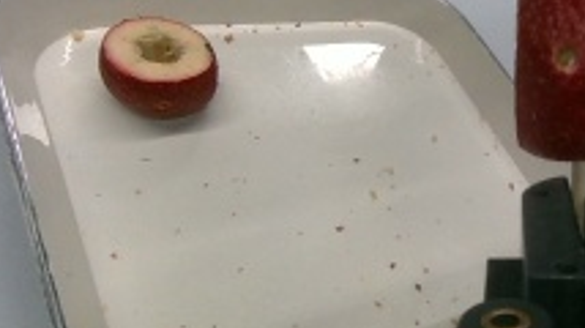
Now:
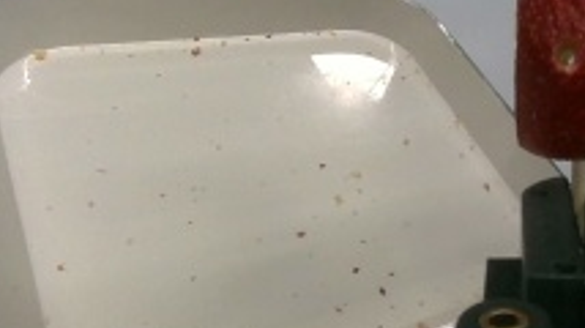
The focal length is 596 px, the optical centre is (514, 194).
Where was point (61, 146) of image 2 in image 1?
[104, 131]
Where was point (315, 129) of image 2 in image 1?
[348, 123]
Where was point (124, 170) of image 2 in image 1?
[167, 159]
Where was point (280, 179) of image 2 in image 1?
[317, 172]
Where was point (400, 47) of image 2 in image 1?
[425, 41]
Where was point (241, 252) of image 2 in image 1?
[285, 245]
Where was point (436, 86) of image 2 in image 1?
[460, 82]
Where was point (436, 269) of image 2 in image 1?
[466, 266]
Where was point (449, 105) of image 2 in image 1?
[473, 102]
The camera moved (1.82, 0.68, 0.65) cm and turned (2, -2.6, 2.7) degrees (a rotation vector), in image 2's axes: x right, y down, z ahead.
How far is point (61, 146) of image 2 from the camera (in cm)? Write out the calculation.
Same point in image 1: (104, 131)
Lens distortion: too large to triangulate
Estimated depth: about 16.1 cm
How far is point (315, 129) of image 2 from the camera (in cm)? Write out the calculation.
Same point in image 1: (348, 123)
Lens distortion: small
Corrected for the turn = (348, 123) rotated by (-2, 2.6, -2.7) degrees = (375, 152)
Disparity in x = 375 - 315 = 60 px
Pixels from centre = 375 - 514 = -139 px
Depth = (focal length * move right - pixels from centre * move ahead) / disparity = (596 * 1.82 - (-139) * 0.65) / 60 = (1084.72 - (-90.35)) / 60 = 1175.07 / 60 = 19.6 cm
